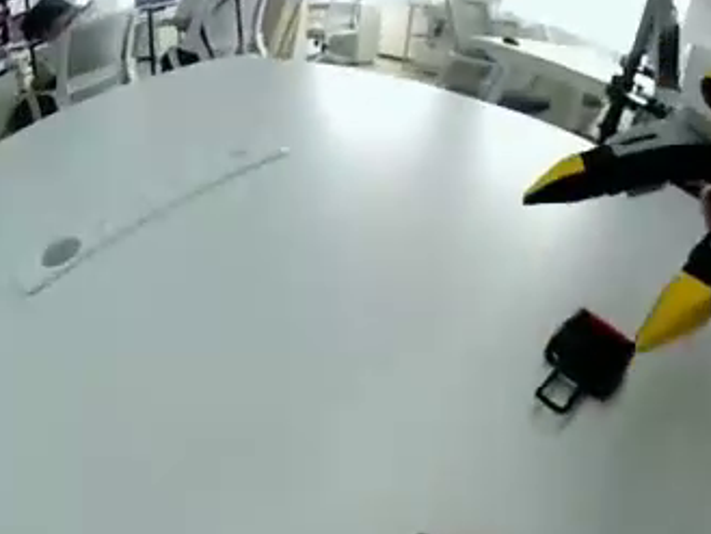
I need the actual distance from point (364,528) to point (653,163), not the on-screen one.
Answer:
26.5 centimeters
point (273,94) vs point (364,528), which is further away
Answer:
point (273,94)
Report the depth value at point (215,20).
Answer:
260.0 centimeters
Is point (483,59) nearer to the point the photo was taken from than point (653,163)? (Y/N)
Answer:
N
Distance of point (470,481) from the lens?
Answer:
19.7 centimeters
